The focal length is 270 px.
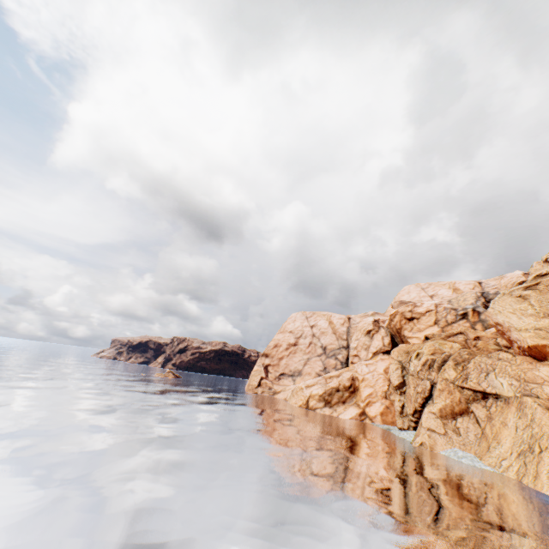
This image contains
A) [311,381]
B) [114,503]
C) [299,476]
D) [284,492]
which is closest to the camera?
[114,503]

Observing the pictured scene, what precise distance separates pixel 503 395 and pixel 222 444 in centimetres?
3563

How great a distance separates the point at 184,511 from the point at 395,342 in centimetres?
6124

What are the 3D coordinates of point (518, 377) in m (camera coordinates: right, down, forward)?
(32.01, 13.56, 36.00)

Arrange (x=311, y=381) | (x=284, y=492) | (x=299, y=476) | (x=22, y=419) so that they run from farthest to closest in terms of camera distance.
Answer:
(x=311, y=381)
(x=22, y=419)
(x=299, y=476)
(x=284, y=492)

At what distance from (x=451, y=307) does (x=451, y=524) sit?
5352cm

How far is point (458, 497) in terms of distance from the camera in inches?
799

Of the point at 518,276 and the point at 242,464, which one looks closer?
the point at 242,464

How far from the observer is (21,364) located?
66500 mm

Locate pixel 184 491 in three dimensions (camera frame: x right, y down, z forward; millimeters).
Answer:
(-5113, 12403, 15656)

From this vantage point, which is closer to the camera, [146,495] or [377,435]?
[146,495]

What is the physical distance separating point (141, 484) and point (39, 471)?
583 centimetres

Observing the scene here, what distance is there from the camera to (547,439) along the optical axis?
27.6 metres

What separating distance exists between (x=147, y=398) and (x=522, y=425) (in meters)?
49.9

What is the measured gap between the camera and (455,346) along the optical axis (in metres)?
45.2

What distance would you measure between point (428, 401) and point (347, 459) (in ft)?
68.6

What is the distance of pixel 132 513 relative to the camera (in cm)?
1299

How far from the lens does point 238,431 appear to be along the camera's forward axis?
3050 centimetres

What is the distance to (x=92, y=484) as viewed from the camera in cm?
1516

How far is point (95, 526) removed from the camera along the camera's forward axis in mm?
11742

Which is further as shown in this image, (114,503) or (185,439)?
(185,439)

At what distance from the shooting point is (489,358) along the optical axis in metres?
40.1

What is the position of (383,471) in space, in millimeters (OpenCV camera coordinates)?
(9364, 16988, 23688)
